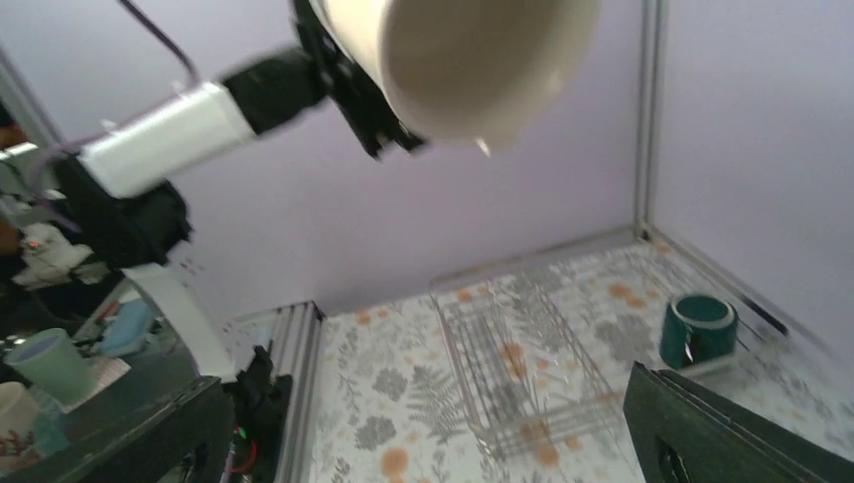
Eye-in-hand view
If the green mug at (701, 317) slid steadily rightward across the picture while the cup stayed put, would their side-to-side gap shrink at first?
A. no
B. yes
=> A
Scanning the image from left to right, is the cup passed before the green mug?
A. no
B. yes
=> B
